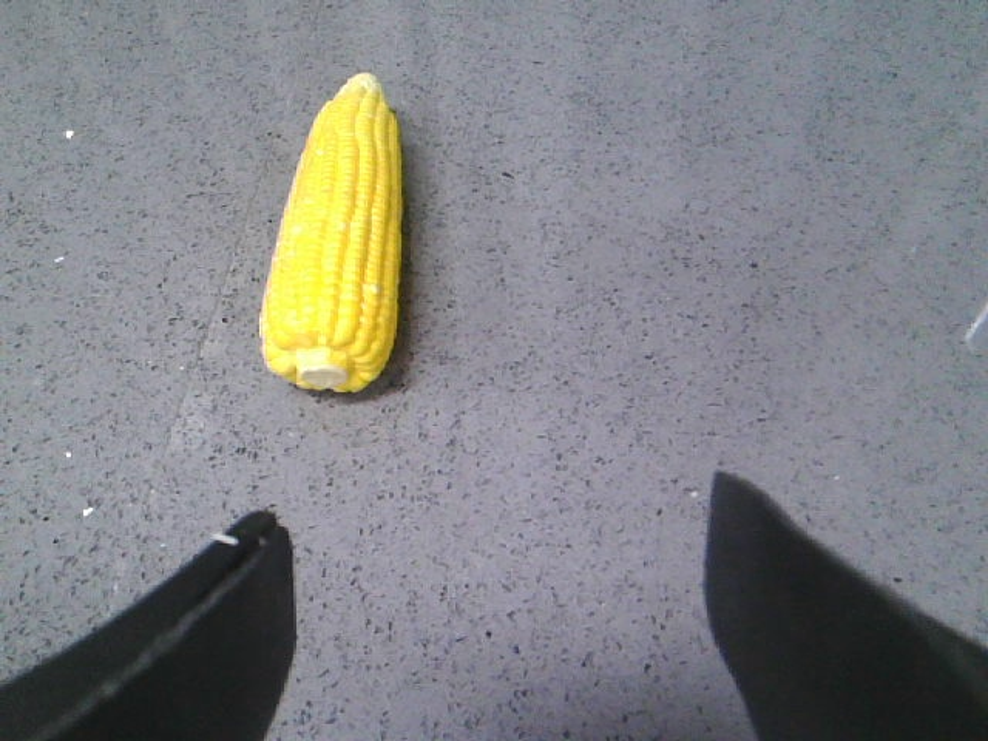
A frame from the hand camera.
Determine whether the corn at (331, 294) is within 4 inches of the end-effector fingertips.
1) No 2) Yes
1)

